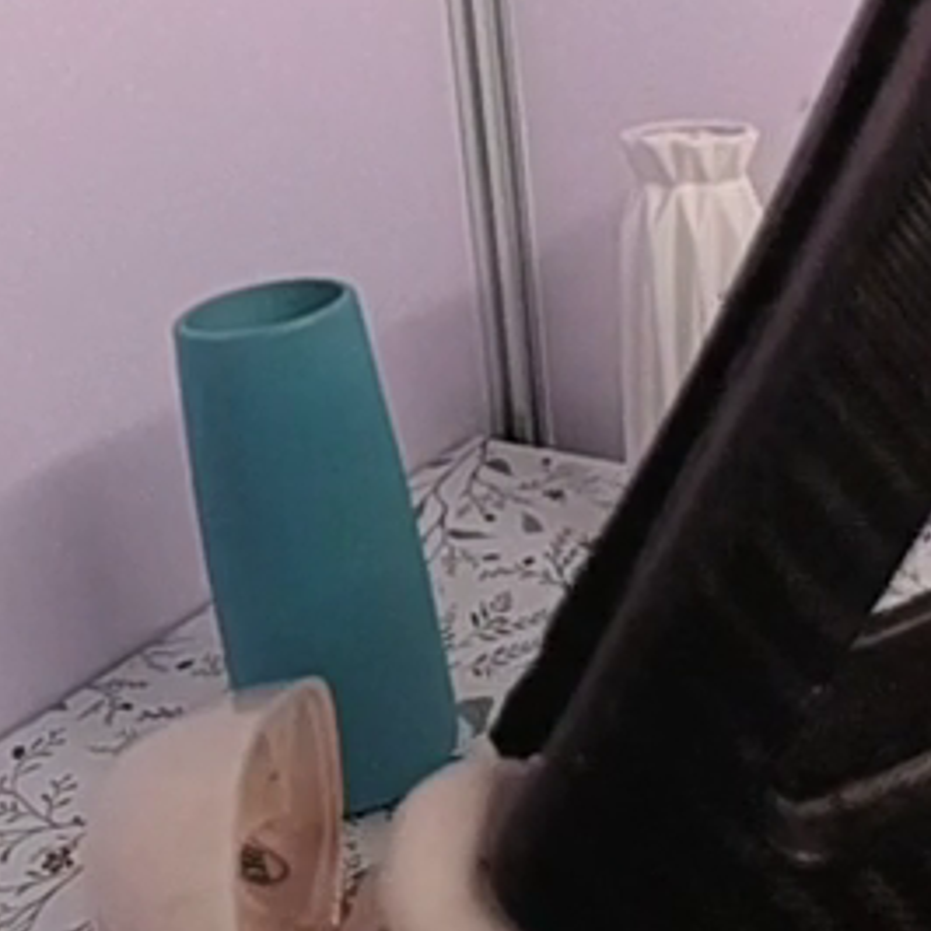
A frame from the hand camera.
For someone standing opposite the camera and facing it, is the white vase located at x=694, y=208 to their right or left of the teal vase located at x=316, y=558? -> Left
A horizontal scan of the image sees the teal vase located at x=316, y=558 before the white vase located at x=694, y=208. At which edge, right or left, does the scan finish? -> Right
